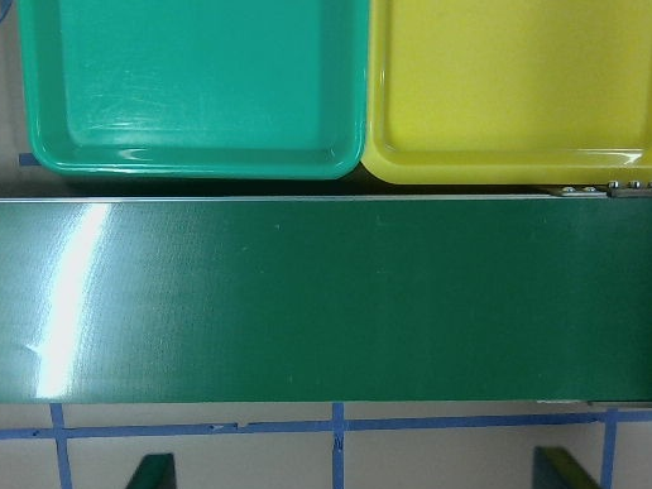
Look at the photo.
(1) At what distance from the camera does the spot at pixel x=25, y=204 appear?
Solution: Approx. 40.1 centimetres
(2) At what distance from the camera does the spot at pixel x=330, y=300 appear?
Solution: Approx. 41.9 centimetres
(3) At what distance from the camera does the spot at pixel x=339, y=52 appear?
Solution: Approx. 44.2 centimetres
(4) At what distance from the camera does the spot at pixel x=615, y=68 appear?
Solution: Approx. 45.8 centimetres
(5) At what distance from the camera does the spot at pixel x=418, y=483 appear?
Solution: Approx. 52.4 centimetres
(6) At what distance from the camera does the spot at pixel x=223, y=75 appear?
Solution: Approx. 44.8 centimetres
